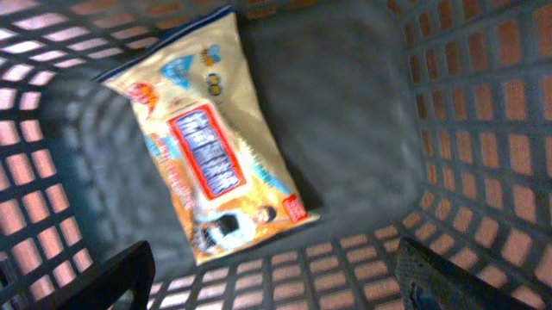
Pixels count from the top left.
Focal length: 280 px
Relative to my fingers, the snack bag seen at (211,164) is on my left.
The axial distance from the jaws to the snack bag seen at (211,164) is 15.8 cm.
